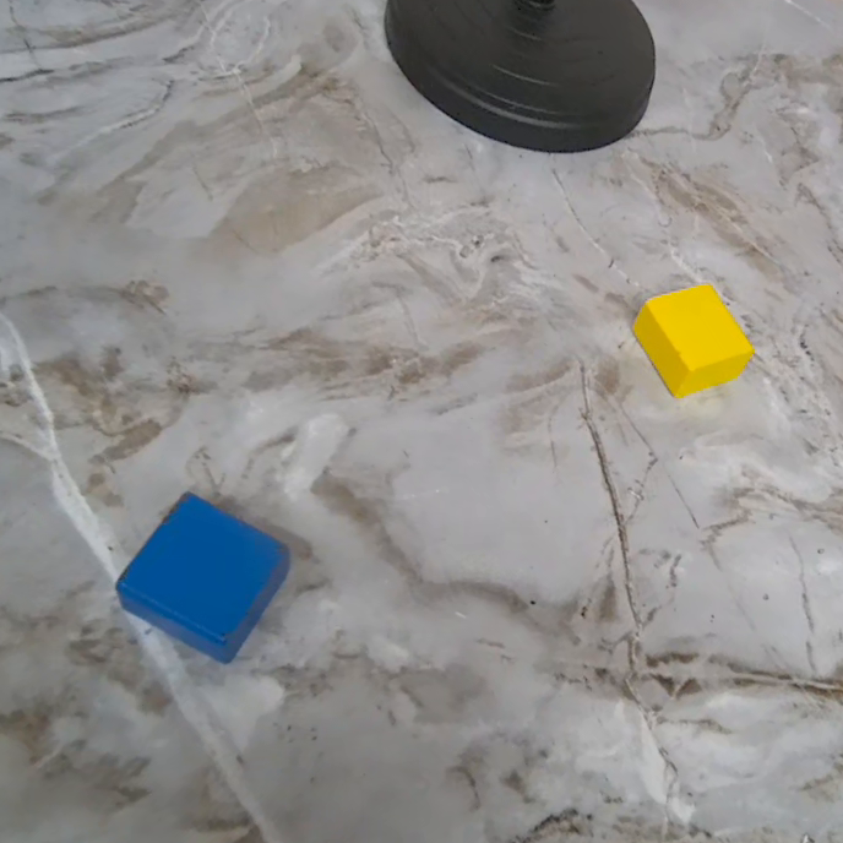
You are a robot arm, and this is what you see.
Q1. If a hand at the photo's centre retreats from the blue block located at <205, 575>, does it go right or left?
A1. right

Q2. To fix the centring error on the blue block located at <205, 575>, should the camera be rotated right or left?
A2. left

